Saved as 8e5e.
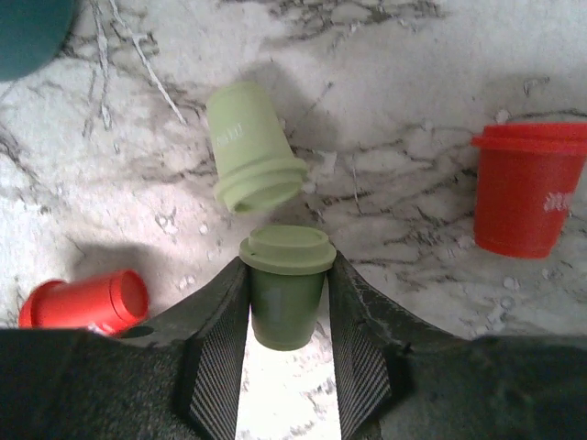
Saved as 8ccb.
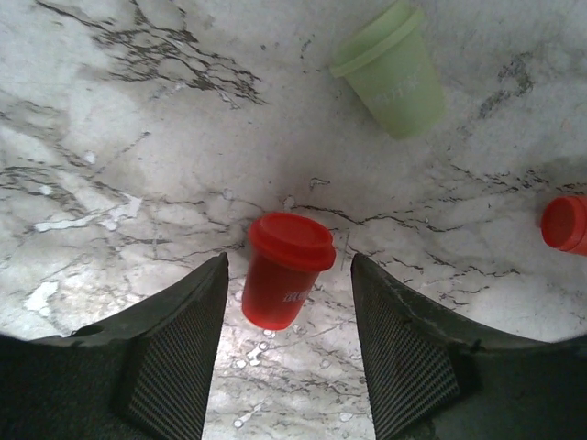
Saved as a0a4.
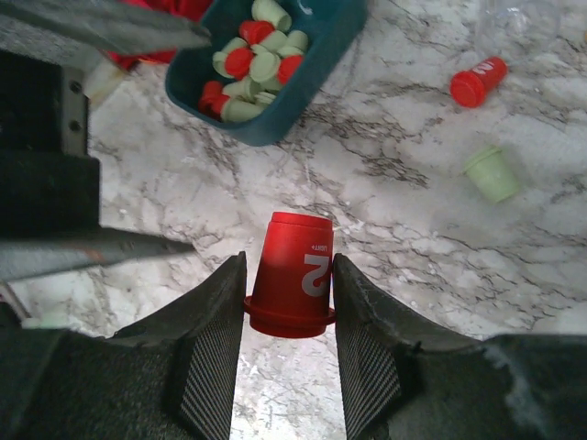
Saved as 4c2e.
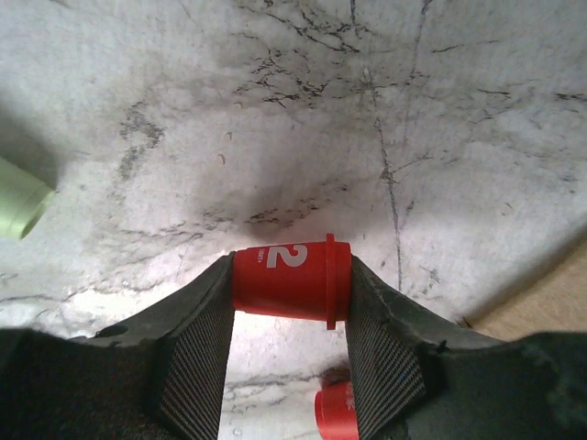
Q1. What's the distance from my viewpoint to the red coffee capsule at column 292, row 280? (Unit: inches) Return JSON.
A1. {"answer_in": 5.0}

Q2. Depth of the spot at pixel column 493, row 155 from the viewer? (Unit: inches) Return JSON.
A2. {"answer_in": 6.0}

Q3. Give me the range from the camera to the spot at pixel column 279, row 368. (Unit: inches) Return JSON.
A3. {"answer_in": 7.5}

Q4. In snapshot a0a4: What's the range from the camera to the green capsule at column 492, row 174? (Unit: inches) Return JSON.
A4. {"answer_in": 11.4}

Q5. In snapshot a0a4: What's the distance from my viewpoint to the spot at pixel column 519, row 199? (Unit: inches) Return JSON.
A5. {"answer_in": 11.9}

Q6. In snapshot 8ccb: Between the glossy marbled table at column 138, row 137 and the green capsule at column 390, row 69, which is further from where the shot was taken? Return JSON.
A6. {"answer": "glossy marbled table"}

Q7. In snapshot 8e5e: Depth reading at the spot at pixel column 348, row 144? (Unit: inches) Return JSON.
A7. {"answer_in": 5.8}

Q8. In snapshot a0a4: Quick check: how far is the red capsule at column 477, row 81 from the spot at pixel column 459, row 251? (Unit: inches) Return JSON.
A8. {"answer_in": 5.9}

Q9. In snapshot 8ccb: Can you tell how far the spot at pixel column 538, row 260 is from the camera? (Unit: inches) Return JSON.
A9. {"answer_in": 7.1}

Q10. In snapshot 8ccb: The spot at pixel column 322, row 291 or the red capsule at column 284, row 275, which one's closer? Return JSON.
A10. {"answer": "red capsule at column 284, row 275"}

